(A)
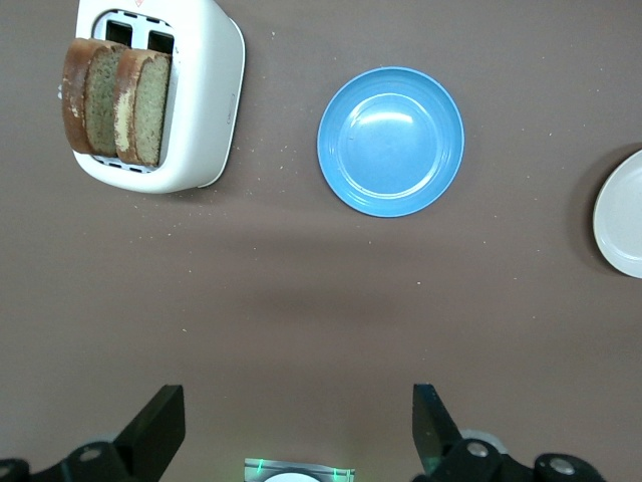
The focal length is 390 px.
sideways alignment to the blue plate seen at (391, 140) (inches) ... 4.1 right
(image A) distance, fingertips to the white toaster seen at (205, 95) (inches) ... 13.6
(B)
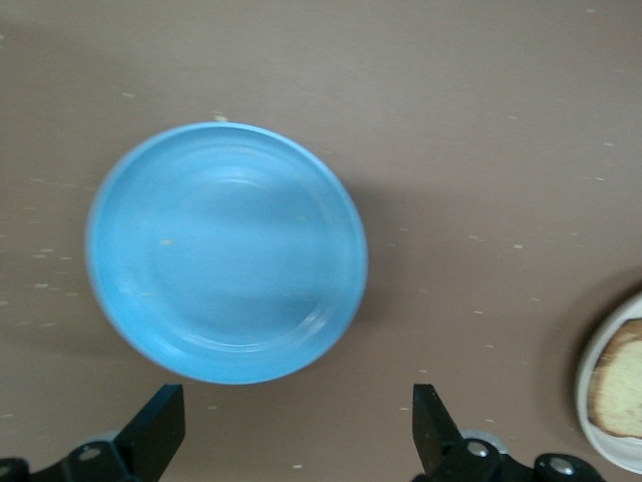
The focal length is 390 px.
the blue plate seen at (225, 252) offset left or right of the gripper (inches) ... 2.6 left
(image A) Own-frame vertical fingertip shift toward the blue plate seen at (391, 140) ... up
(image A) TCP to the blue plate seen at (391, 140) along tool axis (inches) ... 15.5
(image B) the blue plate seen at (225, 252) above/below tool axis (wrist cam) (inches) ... 1.8 up
